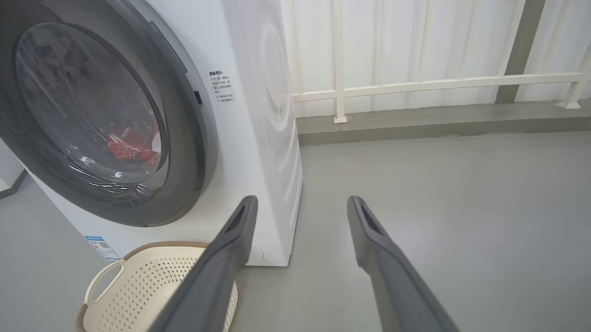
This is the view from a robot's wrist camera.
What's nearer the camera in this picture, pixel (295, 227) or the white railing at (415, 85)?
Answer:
Pixel (295, 227).
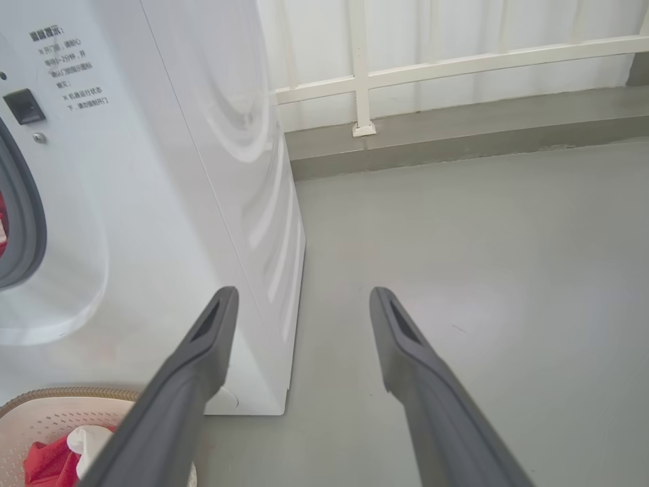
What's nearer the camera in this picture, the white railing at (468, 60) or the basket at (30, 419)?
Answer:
The basket.
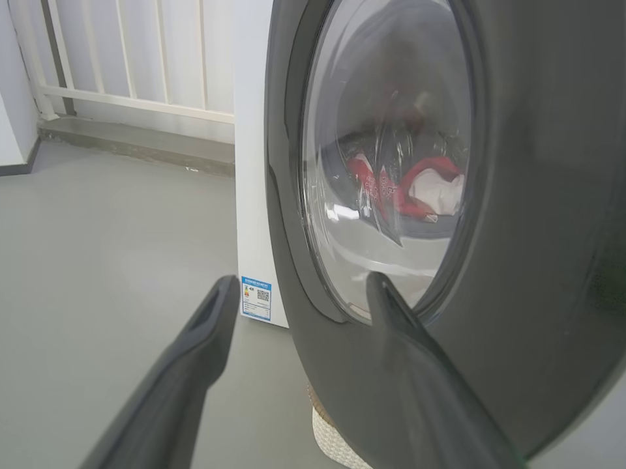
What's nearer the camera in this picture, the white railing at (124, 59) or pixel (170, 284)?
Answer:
Pixel (170, 284).
